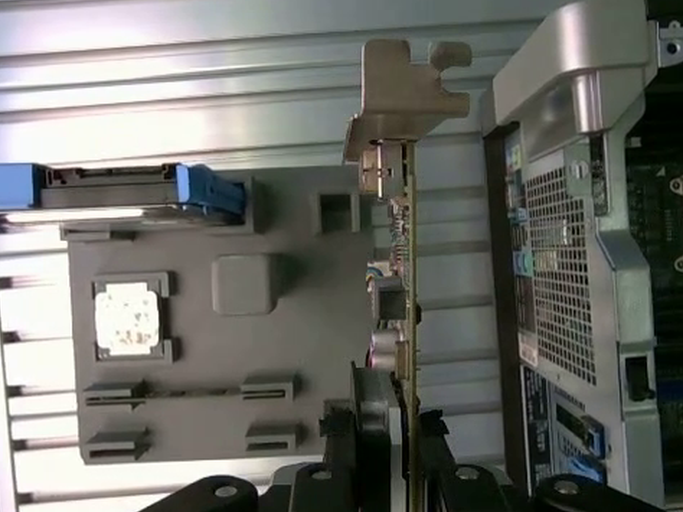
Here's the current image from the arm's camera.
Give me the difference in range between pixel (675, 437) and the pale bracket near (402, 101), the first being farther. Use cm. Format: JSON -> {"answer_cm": 26}
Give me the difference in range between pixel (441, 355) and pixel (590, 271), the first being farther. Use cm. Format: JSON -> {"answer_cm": 15}
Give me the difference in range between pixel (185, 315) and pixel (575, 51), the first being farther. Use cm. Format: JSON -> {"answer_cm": 17}
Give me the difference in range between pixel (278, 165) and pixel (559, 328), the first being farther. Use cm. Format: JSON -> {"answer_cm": 10}
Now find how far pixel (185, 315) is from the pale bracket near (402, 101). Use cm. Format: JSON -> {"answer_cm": 32}
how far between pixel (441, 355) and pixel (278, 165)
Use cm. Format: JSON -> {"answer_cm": 18}
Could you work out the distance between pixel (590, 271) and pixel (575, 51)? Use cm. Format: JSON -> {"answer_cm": 10}
